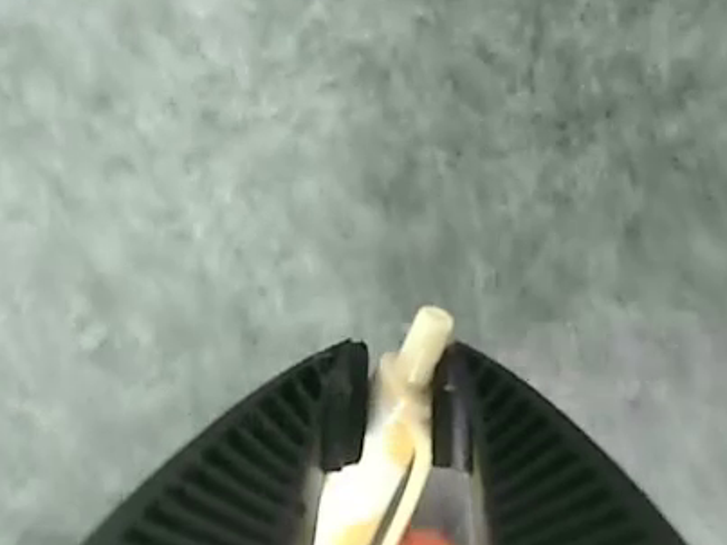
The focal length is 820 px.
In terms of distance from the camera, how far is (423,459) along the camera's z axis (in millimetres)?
130

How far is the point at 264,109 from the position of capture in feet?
0.46

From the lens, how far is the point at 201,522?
0.311ft

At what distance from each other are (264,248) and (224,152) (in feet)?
0.06

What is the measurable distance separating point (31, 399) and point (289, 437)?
0.08 meters

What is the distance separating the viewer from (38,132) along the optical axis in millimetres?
154

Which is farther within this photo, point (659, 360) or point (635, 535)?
point (659, 360)

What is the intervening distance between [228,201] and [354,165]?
0.03 metres

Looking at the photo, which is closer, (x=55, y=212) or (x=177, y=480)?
(x=177, y=480)

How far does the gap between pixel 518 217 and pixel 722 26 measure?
0.143ft

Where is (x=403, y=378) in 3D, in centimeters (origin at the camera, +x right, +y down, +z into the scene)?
(0.6, 1.6, 12.8)

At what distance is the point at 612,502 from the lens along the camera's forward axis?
9.6 cm

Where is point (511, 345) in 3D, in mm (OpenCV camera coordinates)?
(26, 13, 146)

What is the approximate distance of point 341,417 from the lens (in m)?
0.12

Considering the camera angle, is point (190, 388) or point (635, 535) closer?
point (635, 535)

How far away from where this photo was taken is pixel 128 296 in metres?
0.16

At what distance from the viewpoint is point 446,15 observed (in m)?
0.13

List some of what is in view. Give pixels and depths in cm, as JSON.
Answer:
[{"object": "cream pen", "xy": [406, 381], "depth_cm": 12.7}]
